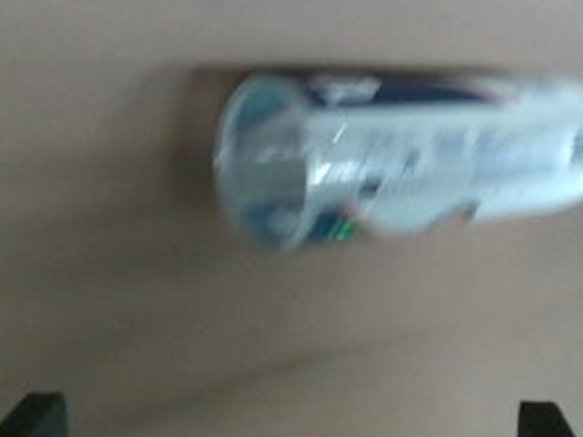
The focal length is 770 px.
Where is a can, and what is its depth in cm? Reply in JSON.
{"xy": [327, 156], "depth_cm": 30.2}
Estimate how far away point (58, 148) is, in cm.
30.2
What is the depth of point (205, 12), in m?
0.32
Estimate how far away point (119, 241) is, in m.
0.33
